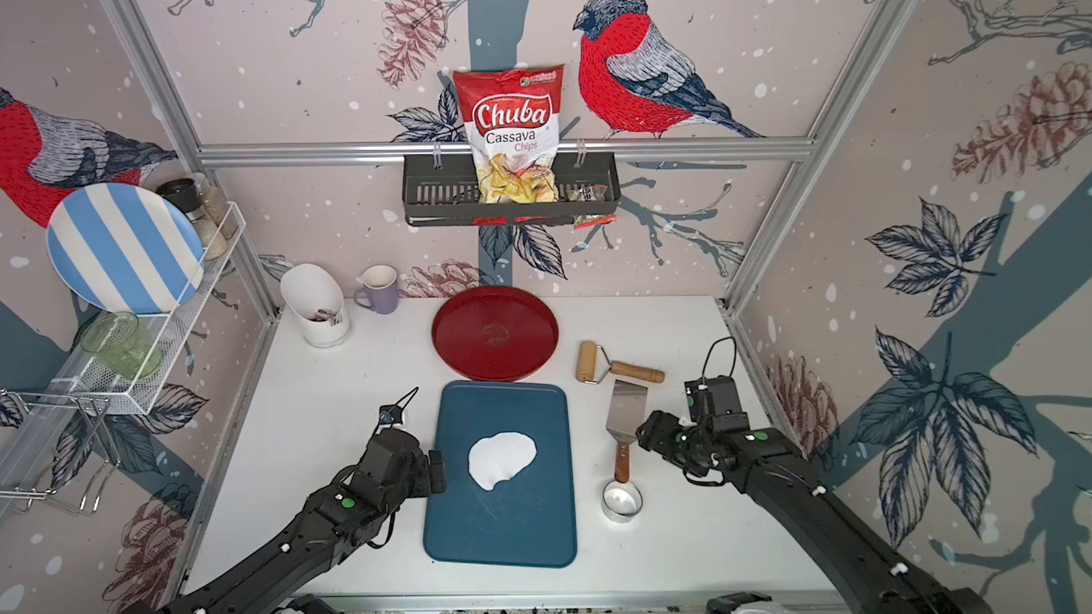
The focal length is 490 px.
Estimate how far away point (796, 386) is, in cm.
104.5
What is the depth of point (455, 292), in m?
1.25
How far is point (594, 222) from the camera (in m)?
0.91
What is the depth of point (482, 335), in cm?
117.3
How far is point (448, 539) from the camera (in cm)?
85.9
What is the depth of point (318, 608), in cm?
67.1
